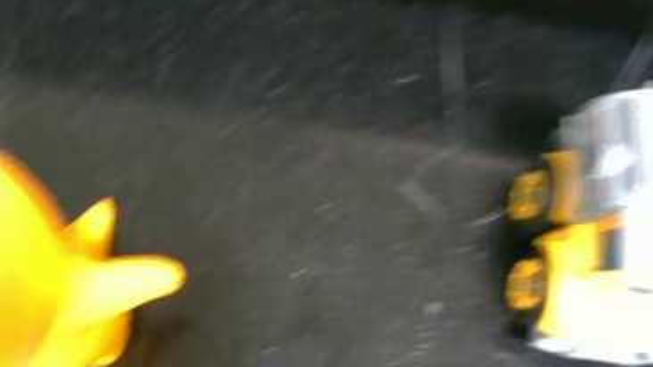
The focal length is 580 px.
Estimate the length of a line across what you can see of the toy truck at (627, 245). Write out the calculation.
Real size ≈ 10.9 cm
Opposite edges: (627, 89), (627, 364)
Size in the image = 364 - 89 = 275 px
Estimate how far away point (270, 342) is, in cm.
25.7
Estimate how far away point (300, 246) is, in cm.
27.0
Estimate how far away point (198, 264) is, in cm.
26.6
